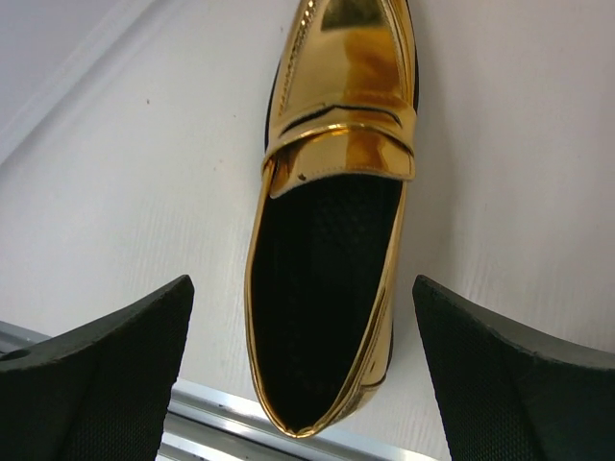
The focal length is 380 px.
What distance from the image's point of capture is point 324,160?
0.584ft

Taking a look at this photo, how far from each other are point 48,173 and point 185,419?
0.236 m

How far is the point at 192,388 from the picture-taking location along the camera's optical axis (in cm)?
27.7

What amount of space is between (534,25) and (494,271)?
0.495ft

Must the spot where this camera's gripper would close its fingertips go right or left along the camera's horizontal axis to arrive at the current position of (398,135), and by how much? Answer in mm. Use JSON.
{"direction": "right", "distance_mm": 46}

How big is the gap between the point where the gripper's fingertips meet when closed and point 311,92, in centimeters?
10.5

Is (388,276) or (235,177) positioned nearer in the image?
(388,276)

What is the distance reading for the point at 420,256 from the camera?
238mm

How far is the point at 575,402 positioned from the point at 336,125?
0.480 ft

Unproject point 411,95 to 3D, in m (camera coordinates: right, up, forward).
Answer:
(0.055, 0.071, 0.195)

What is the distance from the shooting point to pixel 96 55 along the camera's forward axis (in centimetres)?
31.1

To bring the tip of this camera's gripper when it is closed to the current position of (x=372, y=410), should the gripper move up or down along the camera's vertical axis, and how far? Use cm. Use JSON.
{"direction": "down", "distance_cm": 9.6}

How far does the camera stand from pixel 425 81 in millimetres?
240

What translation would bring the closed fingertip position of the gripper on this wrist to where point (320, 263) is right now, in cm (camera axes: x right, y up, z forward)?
(1.1, 0.1, 8.3)

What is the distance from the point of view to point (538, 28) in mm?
224

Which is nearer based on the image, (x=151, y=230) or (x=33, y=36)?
(x=151, y=230)

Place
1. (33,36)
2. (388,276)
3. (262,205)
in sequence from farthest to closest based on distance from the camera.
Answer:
(33,36)
(262,205)
(388,276)

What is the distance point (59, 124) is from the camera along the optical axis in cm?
31.9

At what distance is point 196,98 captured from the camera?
0.932 ft

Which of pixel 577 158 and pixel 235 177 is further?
pixel 235 177

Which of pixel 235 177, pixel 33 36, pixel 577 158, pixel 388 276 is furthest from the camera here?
pixel 33 36

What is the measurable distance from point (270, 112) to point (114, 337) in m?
0.174

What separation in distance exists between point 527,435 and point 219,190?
240 millimetres

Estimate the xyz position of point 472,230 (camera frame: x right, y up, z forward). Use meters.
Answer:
(0.103, 0.000, 0.230)

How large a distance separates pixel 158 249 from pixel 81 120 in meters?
0.133

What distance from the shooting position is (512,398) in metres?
0.078

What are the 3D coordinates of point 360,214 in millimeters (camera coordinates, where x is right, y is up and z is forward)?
(34, 10, 232)
